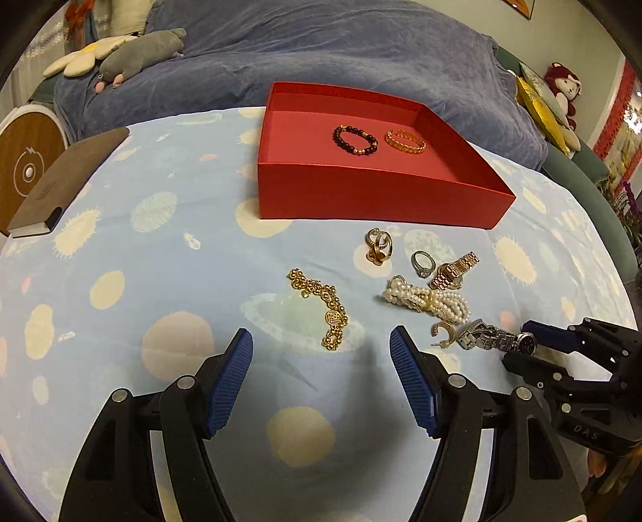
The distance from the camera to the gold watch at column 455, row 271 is 17.0 cm.
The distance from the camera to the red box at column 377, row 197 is 17.8 cm.
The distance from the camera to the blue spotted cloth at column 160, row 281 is 14.1 cm.
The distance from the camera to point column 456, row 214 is 20.1 cm.
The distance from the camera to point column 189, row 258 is 15.5 cm.
